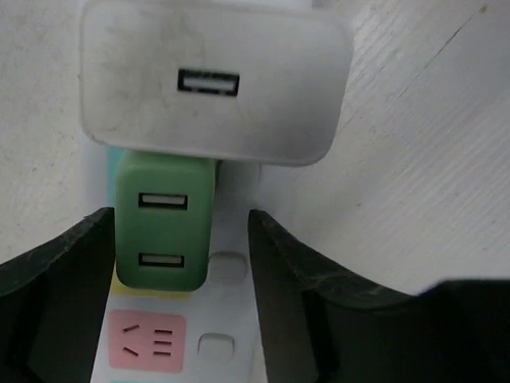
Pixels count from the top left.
Question: From the image, estimate how long the bigger white plug @ <214, 78> really is.
Answer: I'd guess 5.3 cm.

Question: what is distance of the green plug @ <165, 221> to the camera
Answer: I'd say 10.4 cm.

Question: Work out which of the white power strip @ <234, 343> and the bigger white plug @ <214, 78> is closer to the camera.
Answer: The bigger white plug is in front.

Question: How wide is the bigger white plug @ <214, 78>, for grasping purposes?
Answer: Somewhere near 3.1 cm.

